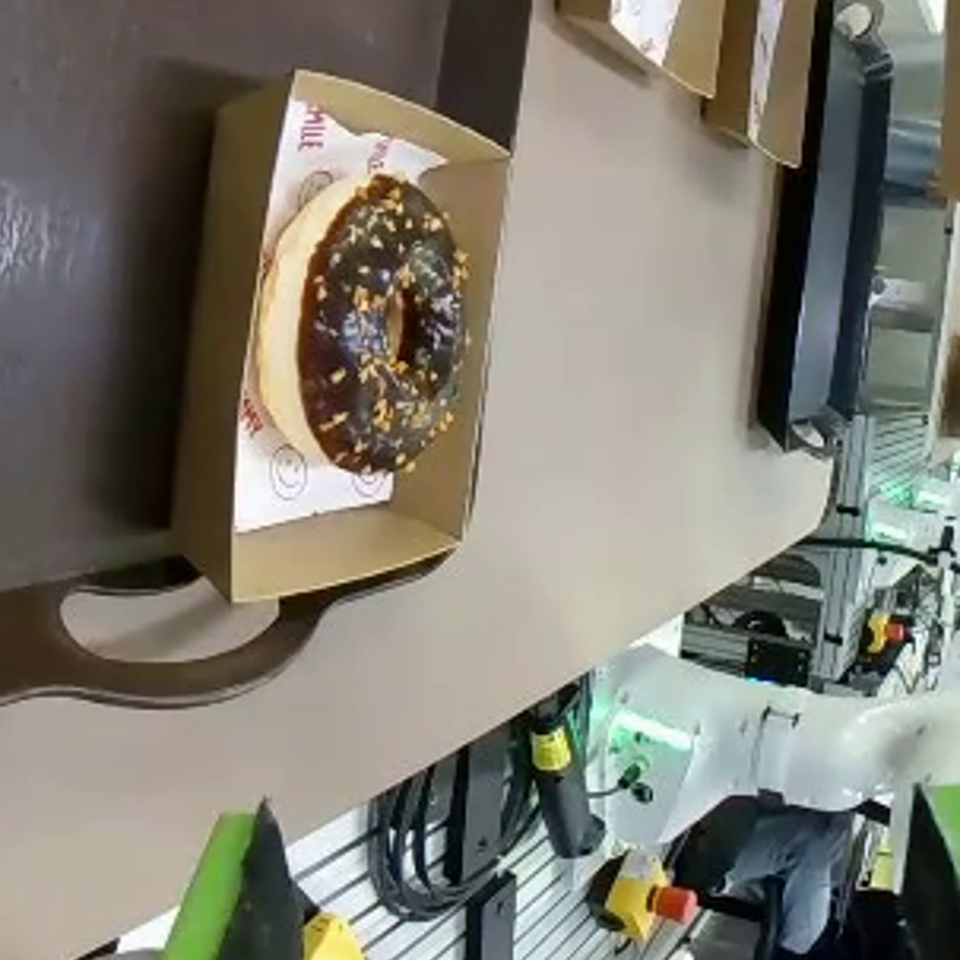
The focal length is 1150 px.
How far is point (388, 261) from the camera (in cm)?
34.0
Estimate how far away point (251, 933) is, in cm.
11.0
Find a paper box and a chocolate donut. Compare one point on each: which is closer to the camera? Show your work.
Paper box: pixel (736, 112), depth ~ 67.2 cm
Chocolate donut: pixel (362, 302), depth ~ 33.1 cm
Depths: 33.1 < 67.2
Closer to the camera: chocolate donut
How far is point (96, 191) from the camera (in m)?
0.266
